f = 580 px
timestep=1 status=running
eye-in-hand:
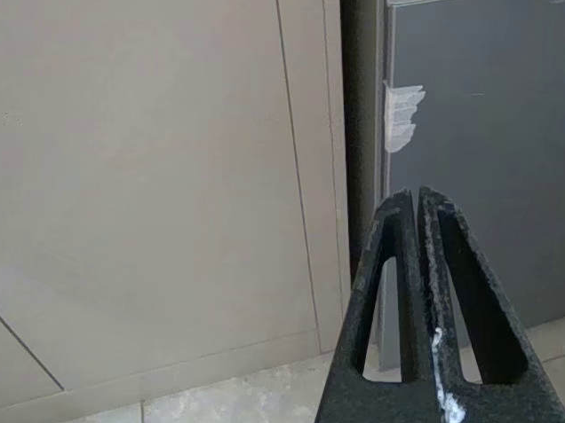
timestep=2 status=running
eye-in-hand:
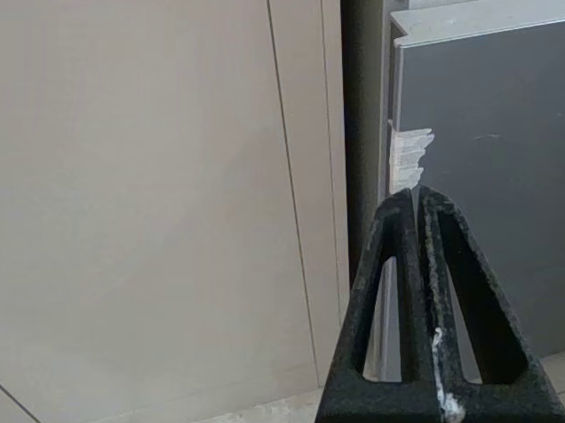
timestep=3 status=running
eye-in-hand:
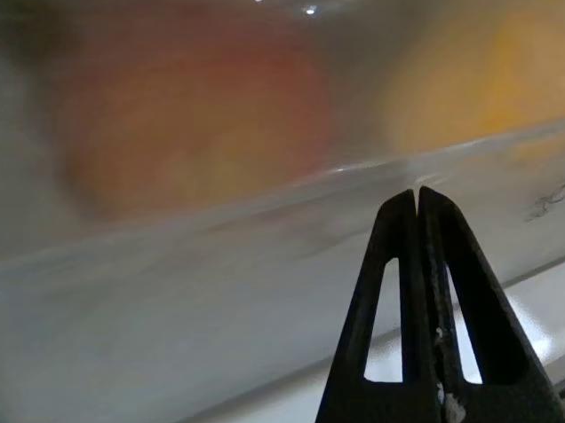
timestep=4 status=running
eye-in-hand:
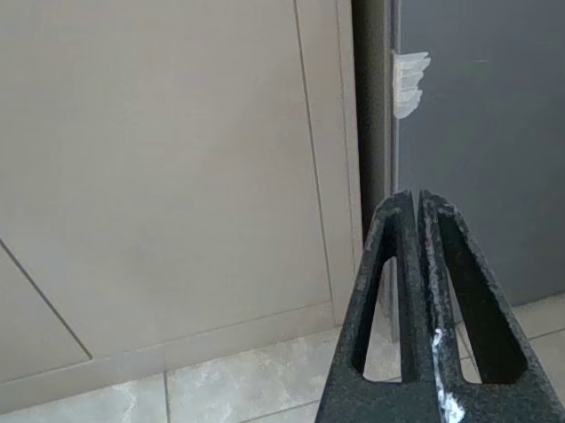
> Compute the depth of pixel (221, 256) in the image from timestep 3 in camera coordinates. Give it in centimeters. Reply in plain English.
Looking through the camera, pixel (221, 256) in the image from timestep 3 is about 16 centimetres away.
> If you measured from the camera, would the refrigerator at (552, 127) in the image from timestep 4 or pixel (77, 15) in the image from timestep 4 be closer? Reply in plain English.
Checking the refrigerator at (552, 127) in the image from timestep 4 against pixel (77, 15) in the image from timestep 4, the one with less depth is pixel (77, 15) in the image from timestep 4.
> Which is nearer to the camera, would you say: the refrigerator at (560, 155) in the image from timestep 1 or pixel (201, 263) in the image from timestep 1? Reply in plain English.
When the refrigerator at (560, 155) in the image from timestep 1 and pixel (201, 263) in the image from timestep 1 are compared by distance to the camera, the closer is the refrigerator at (560, 155) in the image from timestep 1.
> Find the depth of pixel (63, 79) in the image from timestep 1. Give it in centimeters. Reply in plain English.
The depth of pixel (63, 79) in the image from timestep 1 is 63 centimetres.
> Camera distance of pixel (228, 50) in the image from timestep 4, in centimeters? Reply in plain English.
From the look of it, pixel (228, 50) in the image from timestep 4 is 71 centimetres from the camera.
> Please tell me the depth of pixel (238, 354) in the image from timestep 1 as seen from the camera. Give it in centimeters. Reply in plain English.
From where the picture was taken, pixel (238, 354) in the image from timestep 1 is about 110 centimetres away.
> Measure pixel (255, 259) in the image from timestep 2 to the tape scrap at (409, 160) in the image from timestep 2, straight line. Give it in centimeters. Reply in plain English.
In the real scene, pixel (255, 259) in the image from timestep 2 and the tape scrap at (409, 160) in the image from timestep 2 are separated by 28 centimetres, point to point.
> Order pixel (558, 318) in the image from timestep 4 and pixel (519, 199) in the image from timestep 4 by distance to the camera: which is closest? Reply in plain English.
Weighing pixel (558, 318) in the image from timestep 4 against pixel (519, 199) in the image from timestep 4 for camera distance, the nearer is pixel (519, 199) in the image from timestep 4.
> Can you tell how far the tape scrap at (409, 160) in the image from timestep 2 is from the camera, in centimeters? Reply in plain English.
The tape scrap at (409, 160) in the image from timestep 2 has a depth from the camera of 59 centimetres.
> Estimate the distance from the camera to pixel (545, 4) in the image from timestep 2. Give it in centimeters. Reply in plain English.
The estimated depth of pixel (545, 4) in the image from timestep 2 from the camera is 52 centimetres.
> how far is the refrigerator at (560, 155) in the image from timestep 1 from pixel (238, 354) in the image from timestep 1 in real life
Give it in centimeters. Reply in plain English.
Pixel (238, 354) in the image from timestep 1 and the refrigerator at (560, 155) in the image from timestep 1 are 67 centimetres apart.
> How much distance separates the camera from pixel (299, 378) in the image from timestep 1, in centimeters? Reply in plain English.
Pixel (299, 378) in the image from timestep 1 appears at a camera distance of 114 centimetres.
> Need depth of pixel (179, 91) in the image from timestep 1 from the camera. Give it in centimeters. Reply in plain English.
The depth of pixel (179, 91) in the image from timestep 1 is 66 centimetres.
